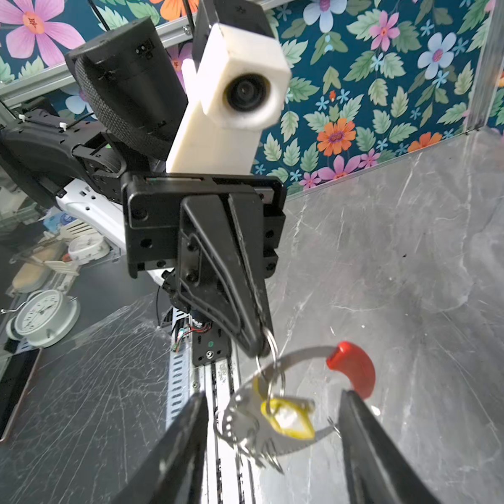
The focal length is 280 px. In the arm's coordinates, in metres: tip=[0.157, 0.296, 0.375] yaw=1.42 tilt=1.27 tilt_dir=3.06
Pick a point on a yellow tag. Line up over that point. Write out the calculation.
Yellow tag: at (290, 422)
Going straight down, the gripper lands at: (286, 430)
Gap right in the image ≈ 0.002 m
Gap up in the image ≈ 0.003 m
Image right, in the arm's axes = (cos(yaw), sin(yaw)) = (cos(1.42), sin(1.42)) = (0.150, 0.989)
Image up, in the arm's axes = (-sin(yaw), cos(yaw)) = (-0.989, 0.150)
Move = gap right × image right + gap up × image up = 0.002 × (0.150, 0.989) + 0.003 × (-0.989, 0.150) = (-0.003, 0.002) m
Target = tip + move = (0.157, 0.296) + (-0.003, 0.002) = (0.154, 0.298) m
Length of the move = √((-0.003)² + 0.002²) = 0.004 m
Lined up already (within 0.02 m)? 0.004 < 0.02, so yes
